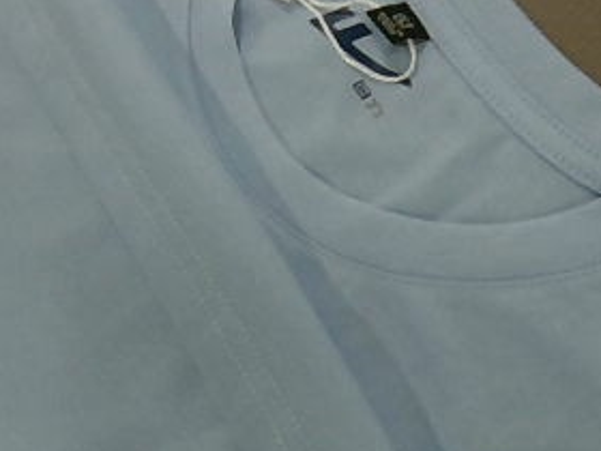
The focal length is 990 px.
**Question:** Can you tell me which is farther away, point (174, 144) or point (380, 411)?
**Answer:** point (174, 144)

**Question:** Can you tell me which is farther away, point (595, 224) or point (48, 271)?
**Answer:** point (48, 271)

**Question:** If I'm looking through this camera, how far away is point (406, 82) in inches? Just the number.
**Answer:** 11.6

